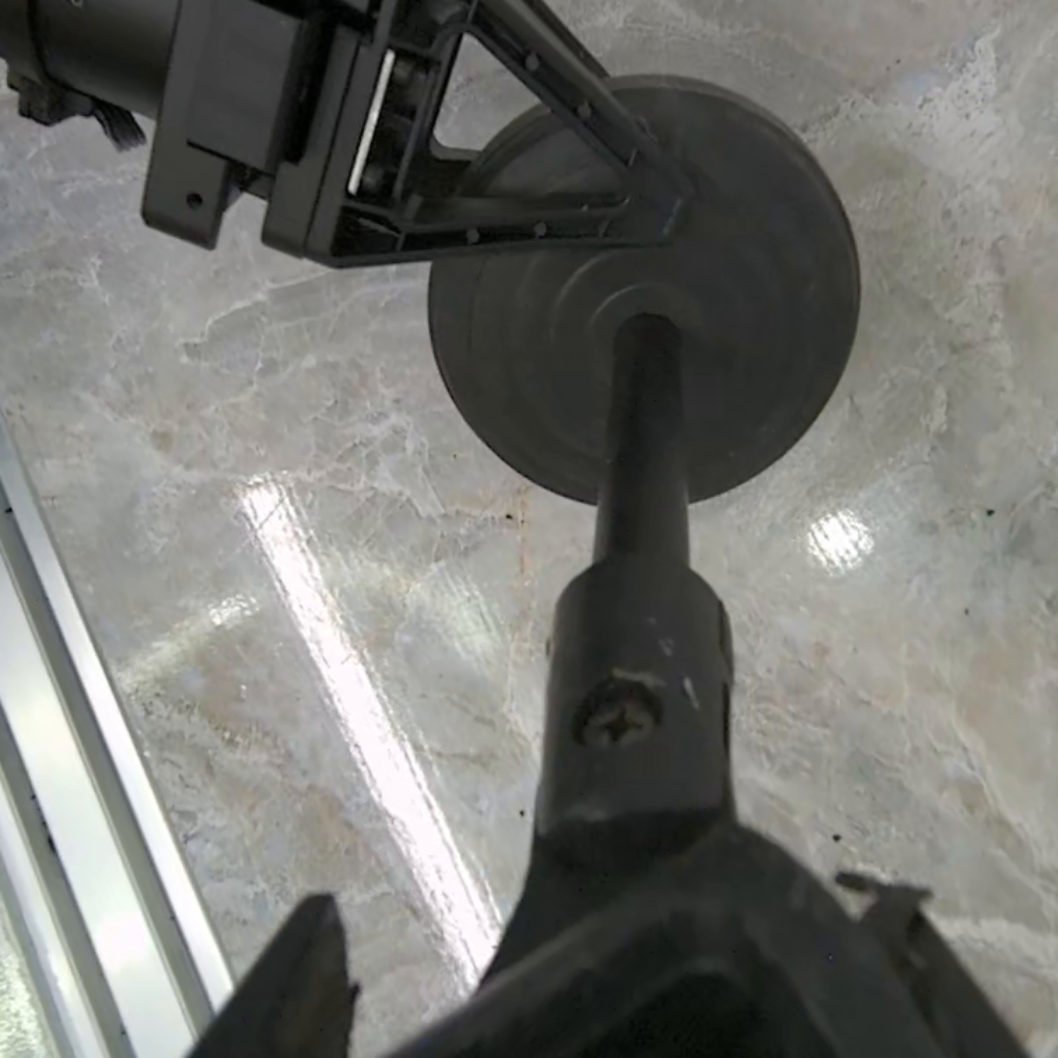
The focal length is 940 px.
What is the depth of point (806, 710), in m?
0.299
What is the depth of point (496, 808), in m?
0.304
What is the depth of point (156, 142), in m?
0.167
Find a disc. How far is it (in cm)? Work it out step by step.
Position in the image: (748, 281)
Edge pixels: (507, 462), (810, 156)
Size in the image = √((810 - 507)² + (462 - 156)²) = 431 px
Physical size ≈ 10.5 cm
Depth = focal length · physical size / size in the image = 940 · 10.5 / 431 = 22.9 cm
